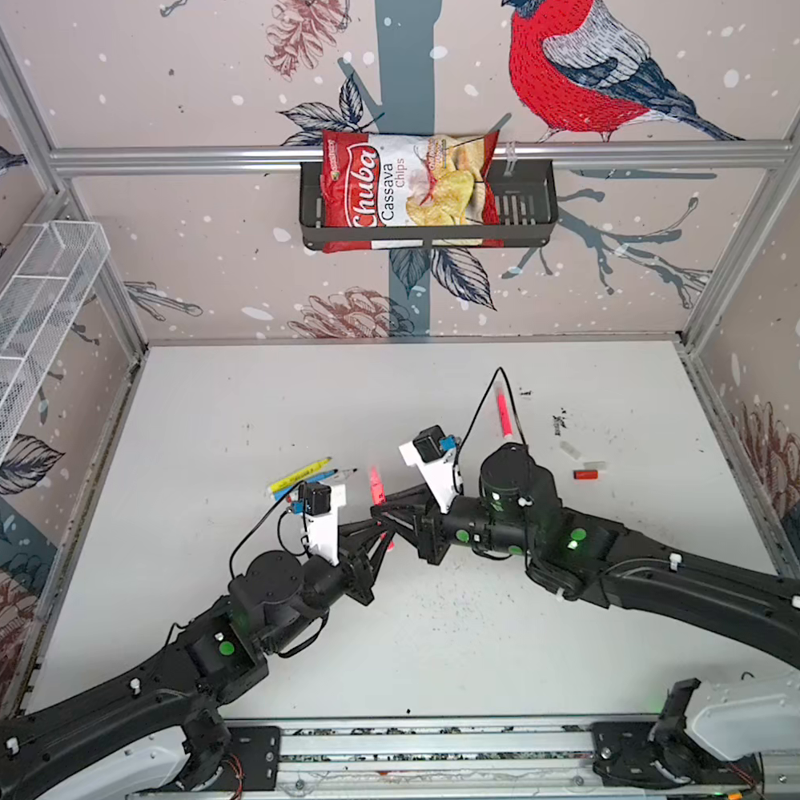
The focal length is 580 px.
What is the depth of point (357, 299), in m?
1.21
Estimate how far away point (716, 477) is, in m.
1.02
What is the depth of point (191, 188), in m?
1.01
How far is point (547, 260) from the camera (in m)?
1.14
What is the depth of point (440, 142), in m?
0.87
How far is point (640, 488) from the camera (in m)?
1.01
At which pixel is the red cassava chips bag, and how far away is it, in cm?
(367, 178), 89.1 cm
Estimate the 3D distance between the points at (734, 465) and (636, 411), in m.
0.19
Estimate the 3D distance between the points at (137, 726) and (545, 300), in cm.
101.4
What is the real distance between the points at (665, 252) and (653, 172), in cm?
17.8
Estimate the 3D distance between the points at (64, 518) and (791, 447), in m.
1.24
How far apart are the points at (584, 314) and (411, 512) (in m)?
0.75
